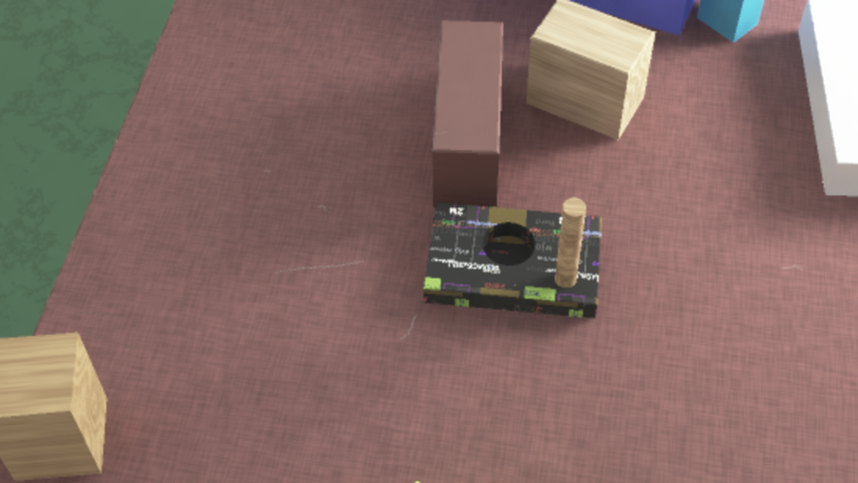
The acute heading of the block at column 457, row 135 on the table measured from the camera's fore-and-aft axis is 4 degrees.
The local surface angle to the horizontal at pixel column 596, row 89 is 90 degrees.
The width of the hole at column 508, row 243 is 26 mm.
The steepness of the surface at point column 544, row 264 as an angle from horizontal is 0 degrees.
